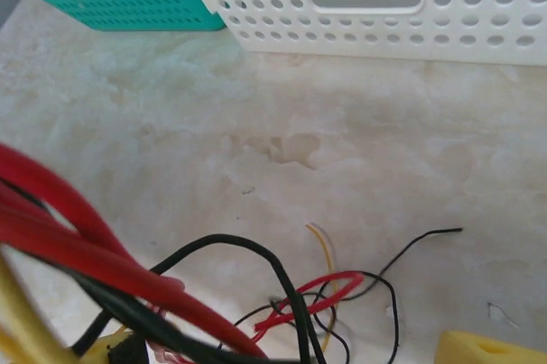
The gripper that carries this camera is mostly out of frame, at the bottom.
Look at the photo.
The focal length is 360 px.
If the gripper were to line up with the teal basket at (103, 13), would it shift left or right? My answer: left.
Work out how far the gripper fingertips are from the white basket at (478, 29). Close to 8.1 in.
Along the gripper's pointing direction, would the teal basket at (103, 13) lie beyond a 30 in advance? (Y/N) N
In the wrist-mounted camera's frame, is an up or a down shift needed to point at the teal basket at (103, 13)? Needs to go up.
